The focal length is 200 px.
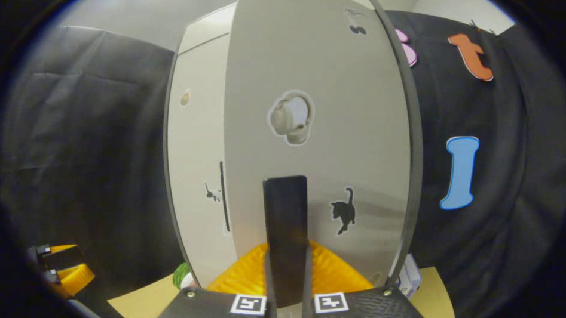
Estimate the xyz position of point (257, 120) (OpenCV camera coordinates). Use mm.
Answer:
(-19, -33, 144)

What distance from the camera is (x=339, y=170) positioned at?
0.523 ft

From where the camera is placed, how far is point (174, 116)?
189 millimetres

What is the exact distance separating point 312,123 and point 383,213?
0.398 feet

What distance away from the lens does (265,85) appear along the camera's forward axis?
145 mm

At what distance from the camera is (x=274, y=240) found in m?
0.13

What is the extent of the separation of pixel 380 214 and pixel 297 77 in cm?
16.5

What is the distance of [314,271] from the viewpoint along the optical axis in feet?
0.33

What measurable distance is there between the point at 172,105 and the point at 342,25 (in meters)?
0.22

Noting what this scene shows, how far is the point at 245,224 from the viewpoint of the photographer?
14.1 cm

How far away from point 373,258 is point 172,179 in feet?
0.81

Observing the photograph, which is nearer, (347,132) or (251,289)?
(251,289)

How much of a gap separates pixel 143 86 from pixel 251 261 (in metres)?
0.56

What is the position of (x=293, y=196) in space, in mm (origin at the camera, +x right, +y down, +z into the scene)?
(7, 29, 129)

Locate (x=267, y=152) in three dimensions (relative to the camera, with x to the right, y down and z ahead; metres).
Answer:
(-0.012, -0.006, 0.146)

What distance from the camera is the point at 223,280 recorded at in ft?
0.28

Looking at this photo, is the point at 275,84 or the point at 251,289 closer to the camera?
the point at 251,289

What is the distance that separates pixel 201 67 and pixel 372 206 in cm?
23.3

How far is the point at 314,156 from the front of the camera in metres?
0.15

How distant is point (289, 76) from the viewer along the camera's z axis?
14.8 centimetres

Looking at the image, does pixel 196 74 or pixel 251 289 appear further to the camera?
pixel 196 74
